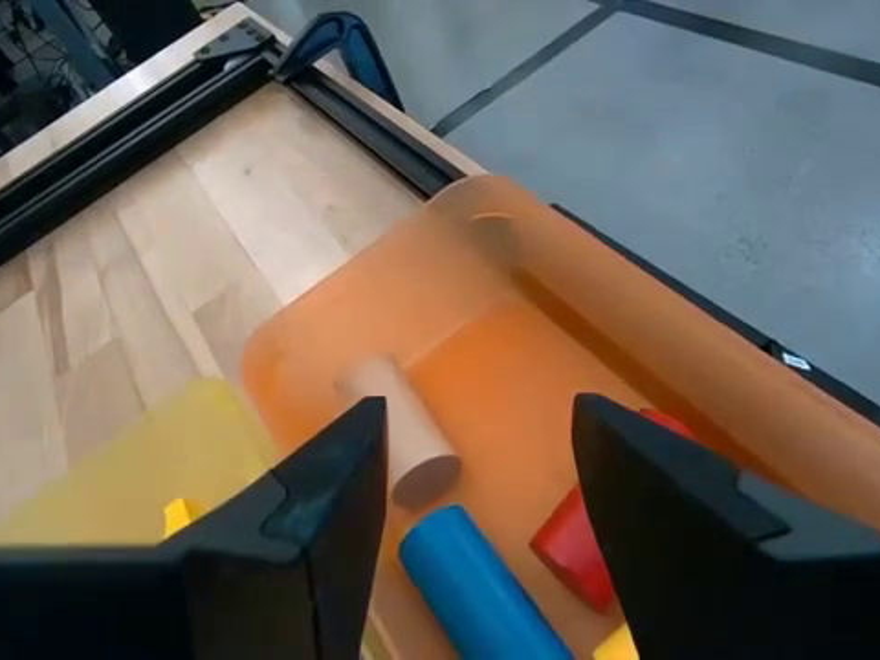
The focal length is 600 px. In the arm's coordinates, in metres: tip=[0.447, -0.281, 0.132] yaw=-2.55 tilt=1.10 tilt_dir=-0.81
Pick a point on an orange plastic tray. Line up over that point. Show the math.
Orange plastic tray: pixel (519, 319)
Going straight down, the gripper lands at: (569, 616)
Offset right in the image ≈ -0.002 m
Offset up in the image ≈ 0.124 m
Image right, in the arm's axes = (cos(yaw), sin(yaw)) = (cos(-2.55), sin(-2.55)) = (-0.830, -0.558)
Image up, in the arm's axes = (-sin(yaw), cos(yaw)) = (0.558, -0.830)
Move = offset right × image right + offset up × image up = -0.002 × (-0.830, -0.558) + 0.124 × (0.558, -0.830) = (0.071, -0.102) m
New position = tip + move = (0.447, -0.281) + (0.071, -0.102) = (0.518, -0.383) m
Distance to move = √(0.071² + (-0.102)²) = 0.124 m
Already lined up (within 0.02 m)? 0.124 ≥ 0.02, so no
